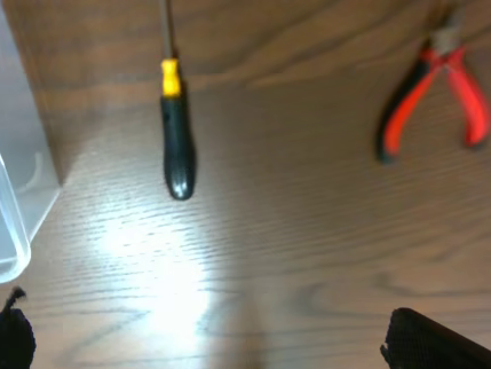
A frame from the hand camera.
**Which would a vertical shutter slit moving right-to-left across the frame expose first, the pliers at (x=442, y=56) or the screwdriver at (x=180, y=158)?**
the pliers

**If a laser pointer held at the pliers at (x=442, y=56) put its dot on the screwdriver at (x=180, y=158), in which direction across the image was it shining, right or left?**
left

